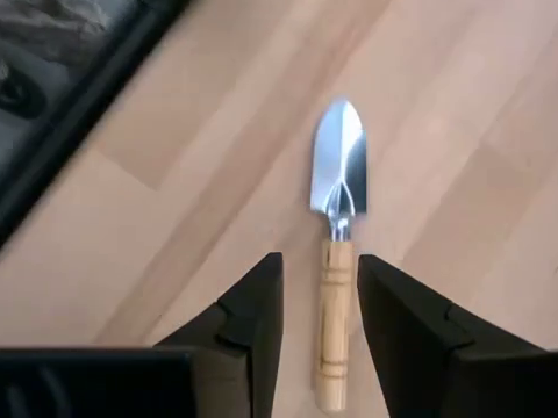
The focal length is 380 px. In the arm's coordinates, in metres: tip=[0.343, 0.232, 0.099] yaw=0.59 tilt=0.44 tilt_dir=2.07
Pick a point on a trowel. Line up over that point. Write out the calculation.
Trowel: at (337, 267)
Spot straight below the gripper: (300, 254)
Gap right in the picture ≈ 0.021 m
Gap up in the picture ≈ -0.008 m
Picture right, in the arm's axes = (cos(yaw), sin(yaw)) = (cos(0.59), sin(0.59)) = (0.831, 0.556)
Picture up, in the arm's axes = (-sin(yaw), cos(yaw)) = (-0.556, 0.831)
Move = gap right · picture right + gap up · picture up = 0.021 · (0.831, 0.556) + (-0.008) · (-0.556, 0.831) = (0.022, 0.005) m
Target = tip + move = (0.343, 0.232) + (0.022, 0.005) = (0.365, 0.237) m
Distance to move = √(0.022² + 0.005²) = 0.023 m
Lined up already (within 0.02 m)? 0.023 ≥ 0.02, so no
